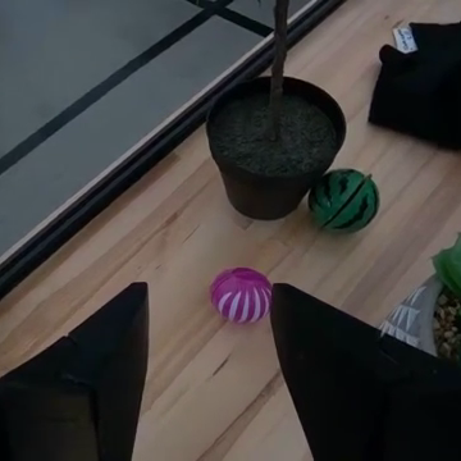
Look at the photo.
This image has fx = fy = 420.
Q1. If you stood where the camera is, facing the same way, which way, left or right, would you turn your head to look straight at the green striped ball at pixel (x=343, y=197)? Format: JSON
A1. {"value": "right"}

Q2. Turned upside down by a half turn, would the image show the green striped ball at pixel (x=343, y=197) in its right half? Format: JSON
A2. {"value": "no"}

